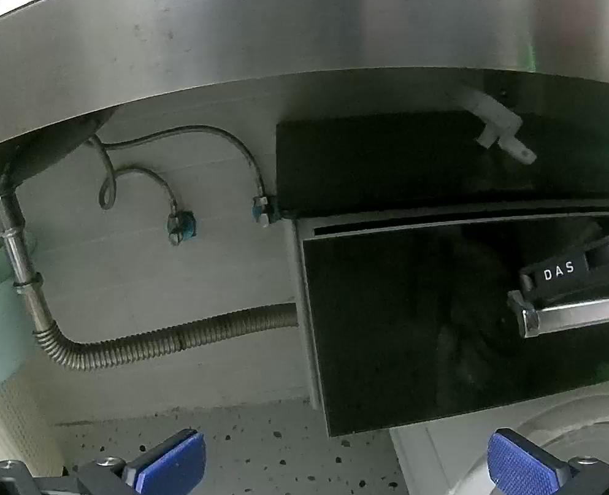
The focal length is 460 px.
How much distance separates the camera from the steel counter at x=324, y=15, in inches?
8.2 inches.
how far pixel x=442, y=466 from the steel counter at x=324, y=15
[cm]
50.5 centimeters.
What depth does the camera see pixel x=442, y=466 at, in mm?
494 millimeters.
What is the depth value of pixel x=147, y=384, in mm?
942 millimeters.
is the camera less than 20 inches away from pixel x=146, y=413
No.
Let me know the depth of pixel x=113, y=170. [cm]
69.9 centimeters.
